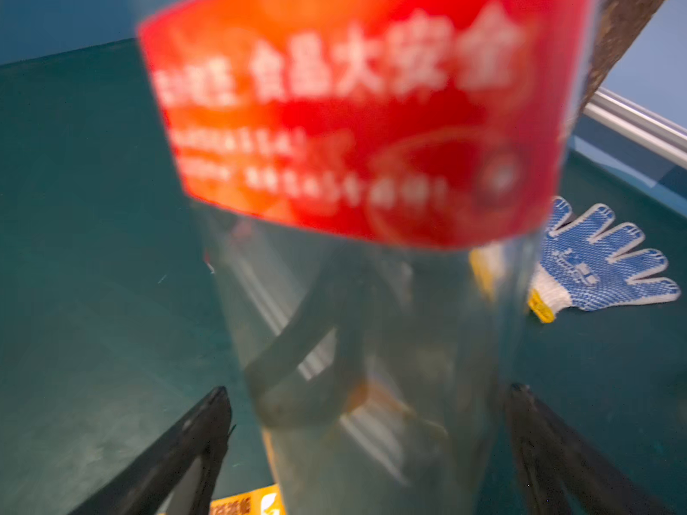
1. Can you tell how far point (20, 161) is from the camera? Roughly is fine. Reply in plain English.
Close to 33 centimeters.
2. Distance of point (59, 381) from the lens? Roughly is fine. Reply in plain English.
Looks like 23 centimeters.
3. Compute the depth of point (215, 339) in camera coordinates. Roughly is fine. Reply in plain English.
I'd estimate 25 centimeters.
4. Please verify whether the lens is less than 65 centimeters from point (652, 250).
Yes.
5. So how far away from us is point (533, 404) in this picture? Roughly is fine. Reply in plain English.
Approximately 8 centimeters.
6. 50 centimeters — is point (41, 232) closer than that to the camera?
Yes.
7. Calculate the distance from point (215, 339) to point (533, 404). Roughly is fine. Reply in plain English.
Best guess: 24 centimeters.
